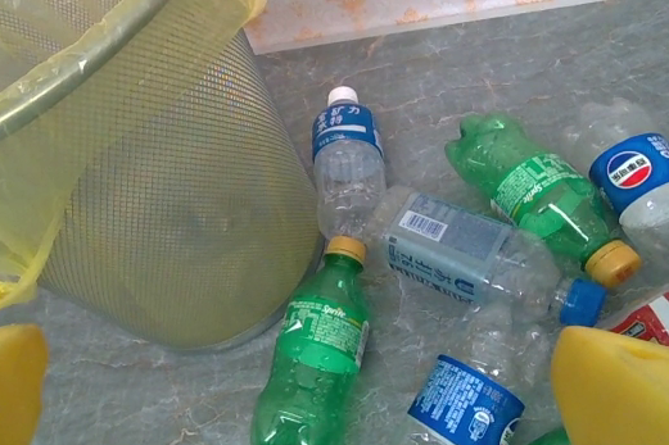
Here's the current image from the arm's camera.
Would a small rightward shift of the gripper, as seen by the wrist camera, take it away from or toward the yellow cap at [615, 262]? Answer: toward
Looking at the front of a transparency of this image, is the yellow cap at [615, 262] on the right or left of the green Sprite bottle at [298, 422]? Answer: right
After rotating the image 180 degrees, would the green Sprite bottle at [298, 422] be shown lower than the yellow cap at [615, 262]? Answer: no
